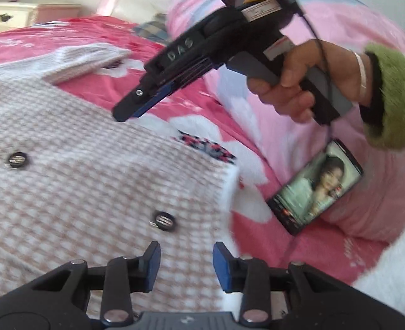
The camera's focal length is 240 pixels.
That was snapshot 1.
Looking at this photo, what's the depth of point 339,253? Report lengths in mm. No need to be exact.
352
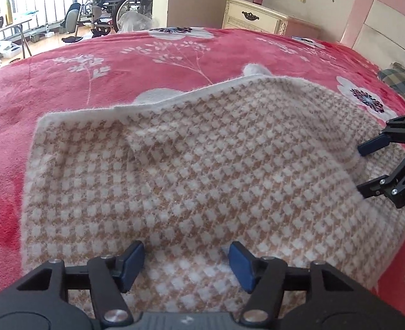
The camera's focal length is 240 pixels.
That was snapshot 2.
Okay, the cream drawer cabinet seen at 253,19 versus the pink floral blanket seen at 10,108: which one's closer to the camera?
pink floral blanket
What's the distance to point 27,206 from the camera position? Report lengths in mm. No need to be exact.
129
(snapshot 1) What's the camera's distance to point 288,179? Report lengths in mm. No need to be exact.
387
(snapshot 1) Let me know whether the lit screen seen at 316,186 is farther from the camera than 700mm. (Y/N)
N
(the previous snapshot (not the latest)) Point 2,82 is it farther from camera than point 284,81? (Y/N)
Y
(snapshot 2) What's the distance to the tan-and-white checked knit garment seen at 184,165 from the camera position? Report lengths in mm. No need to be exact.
180
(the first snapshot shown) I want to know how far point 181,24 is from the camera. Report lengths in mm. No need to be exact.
723
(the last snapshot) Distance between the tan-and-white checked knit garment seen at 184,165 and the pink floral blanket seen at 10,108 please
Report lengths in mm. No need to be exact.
350
